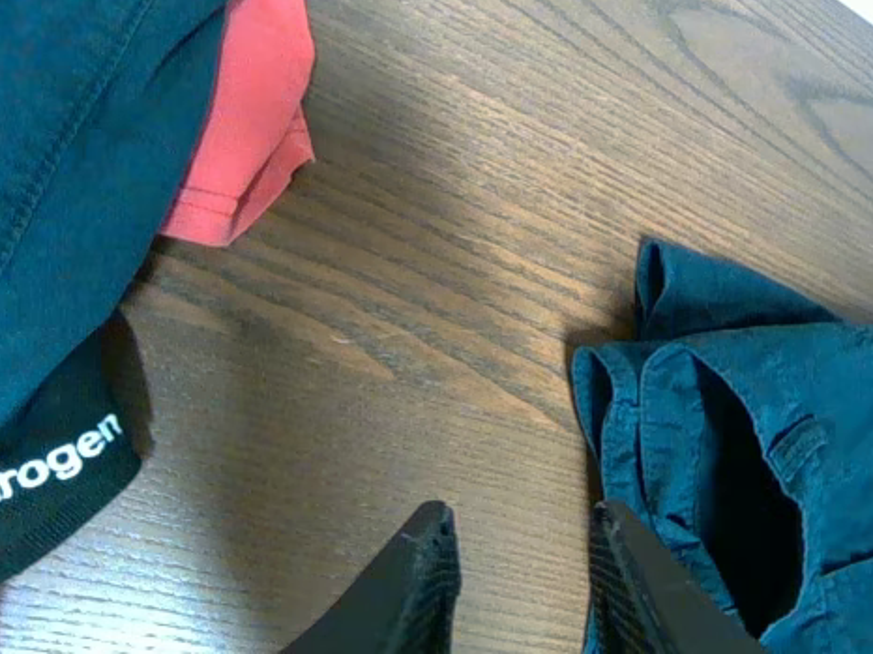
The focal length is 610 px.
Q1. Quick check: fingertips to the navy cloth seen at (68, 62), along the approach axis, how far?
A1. 11.8 cm

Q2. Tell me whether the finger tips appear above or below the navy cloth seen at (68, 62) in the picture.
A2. below

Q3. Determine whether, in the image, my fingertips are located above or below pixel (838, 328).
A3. below

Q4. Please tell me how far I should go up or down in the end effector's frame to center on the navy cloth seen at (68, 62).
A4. up by 6.2 cm

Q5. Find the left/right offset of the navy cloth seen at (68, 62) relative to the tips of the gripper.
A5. left by 13.2 cm

